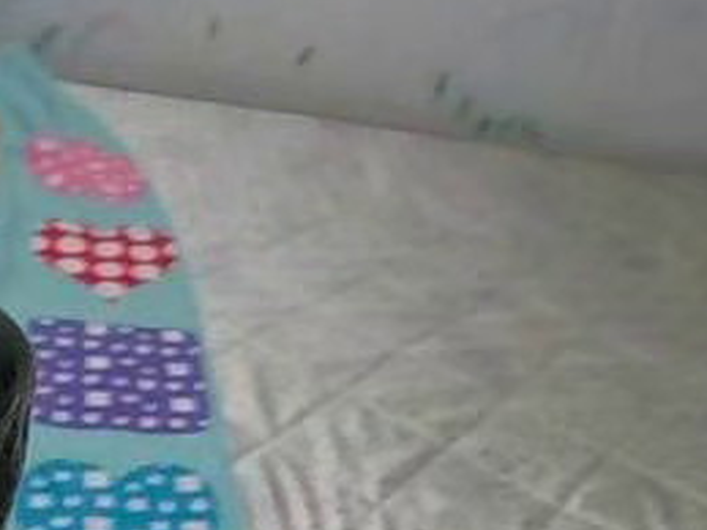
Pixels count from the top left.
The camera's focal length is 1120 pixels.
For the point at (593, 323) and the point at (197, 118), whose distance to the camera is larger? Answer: The point at (197, 118)
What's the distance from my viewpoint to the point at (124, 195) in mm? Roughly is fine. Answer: 1044 mm
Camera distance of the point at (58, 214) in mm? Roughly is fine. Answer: 976 mm
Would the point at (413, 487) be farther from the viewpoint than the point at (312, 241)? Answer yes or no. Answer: No
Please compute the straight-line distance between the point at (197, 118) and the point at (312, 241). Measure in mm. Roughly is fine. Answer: 288 mm
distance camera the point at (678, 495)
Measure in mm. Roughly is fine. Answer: 836 mm
